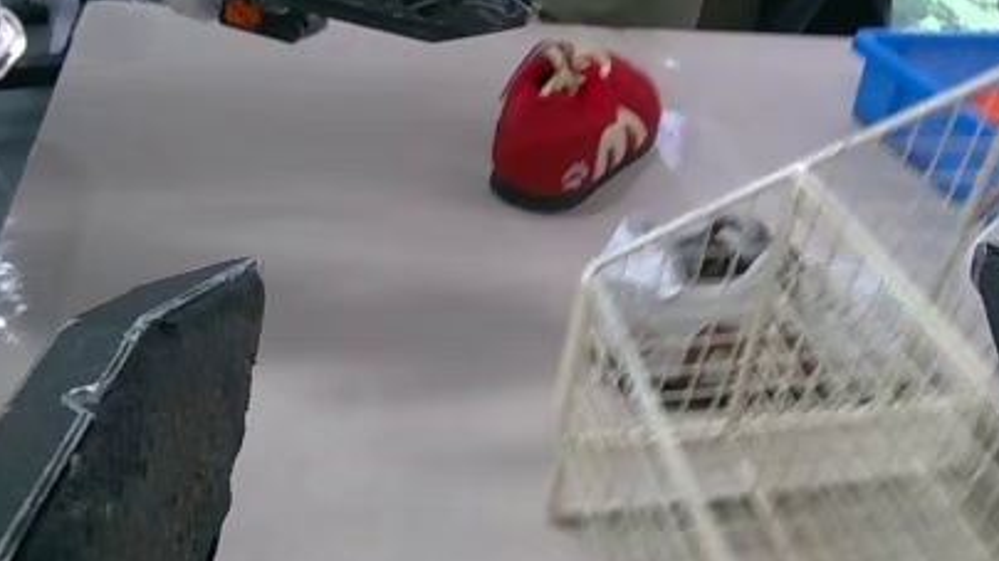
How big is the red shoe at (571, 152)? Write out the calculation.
Physical size ≈ 8.9 cm
Opposite edges: (559, 208), (594, 49)
Size in pixels = √((594 - 559)² + (208 - 49)²) = 163 px
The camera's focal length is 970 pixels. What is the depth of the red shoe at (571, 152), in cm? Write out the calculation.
Depth = focal length × physical size / size in pixels = 970 × 8.9 / 163 = 53.0 cm
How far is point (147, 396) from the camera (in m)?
0.074
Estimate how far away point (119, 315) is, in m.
0.078
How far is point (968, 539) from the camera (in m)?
0.344
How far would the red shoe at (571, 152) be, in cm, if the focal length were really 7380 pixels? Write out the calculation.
Depth = focal length × physical size / size in pixels = 7380 × 8.9 / 163 = 403.0 cm
